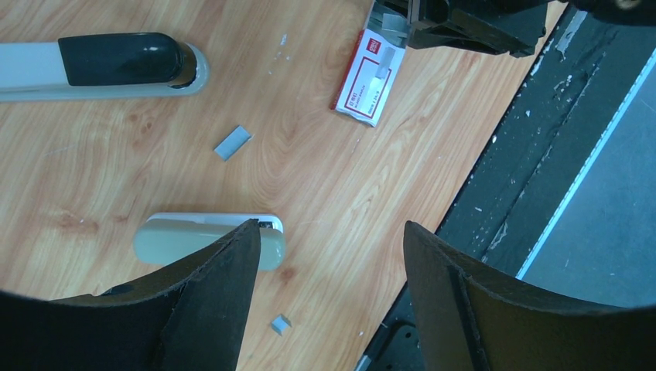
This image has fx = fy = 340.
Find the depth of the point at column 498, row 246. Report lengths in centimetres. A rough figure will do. 35 centimetres
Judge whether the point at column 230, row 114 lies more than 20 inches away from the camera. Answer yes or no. no
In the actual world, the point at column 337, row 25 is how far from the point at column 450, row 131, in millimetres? 139 millimetres
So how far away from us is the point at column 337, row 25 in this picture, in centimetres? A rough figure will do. 26 centimetres
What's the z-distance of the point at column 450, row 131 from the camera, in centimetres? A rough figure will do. 31 centimetres
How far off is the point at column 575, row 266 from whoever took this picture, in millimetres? 392 millimetres
